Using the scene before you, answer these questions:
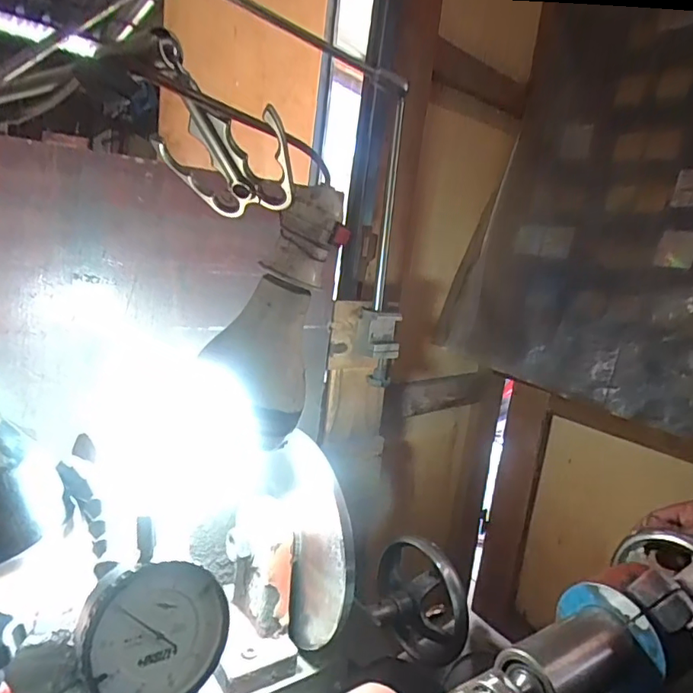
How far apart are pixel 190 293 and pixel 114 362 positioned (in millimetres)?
115

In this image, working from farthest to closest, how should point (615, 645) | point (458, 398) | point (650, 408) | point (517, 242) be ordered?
1. point (458, 398)
2. point (517, 242)
3. point (650, 408)
4. point (615, 645)

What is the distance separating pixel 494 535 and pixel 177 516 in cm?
106.4

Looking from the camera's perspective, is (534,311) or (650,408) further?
(534,311)

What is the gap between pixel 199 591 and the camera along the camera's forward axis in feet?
0.728

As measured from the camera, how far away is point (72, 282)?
0.557m

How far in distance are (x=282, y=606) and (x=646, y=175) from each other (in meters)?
1.043

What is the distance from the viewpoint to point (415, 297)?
1124 millimetres

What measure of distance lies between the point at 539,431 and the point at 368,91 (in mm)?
928

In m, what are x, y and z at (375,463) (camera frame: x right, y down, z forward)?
(0.050, 0.198, 0.908)

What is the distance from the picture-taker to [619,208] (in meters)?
1.095

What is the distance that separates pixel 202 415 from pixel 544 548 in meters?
1.105

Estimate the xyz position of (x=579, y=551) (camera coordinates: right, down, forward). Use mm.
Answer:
(587, 518, 1355)

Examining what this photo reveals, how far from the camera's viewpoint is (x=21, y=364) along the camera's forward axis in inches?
21.51

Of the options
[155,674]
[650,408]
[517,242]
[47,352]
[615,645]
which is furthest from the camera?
[517,242]

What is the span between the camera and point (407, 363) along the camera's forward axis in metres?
1.160

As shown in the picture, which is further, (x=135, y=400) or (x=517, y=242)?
(x=517, y=242)

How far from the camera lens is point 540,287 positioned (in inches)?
48.89

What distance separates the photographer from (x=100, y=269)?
22.52 inches

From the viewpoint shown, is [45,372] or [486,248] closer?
[45,372]

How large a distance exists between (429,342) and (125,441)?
732 mm

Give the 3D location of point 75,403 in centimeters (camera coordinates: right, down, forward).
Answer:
(-29.3, 6.1, 57.8)

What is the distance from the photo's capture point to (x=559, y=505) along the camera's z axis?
1.368 meters
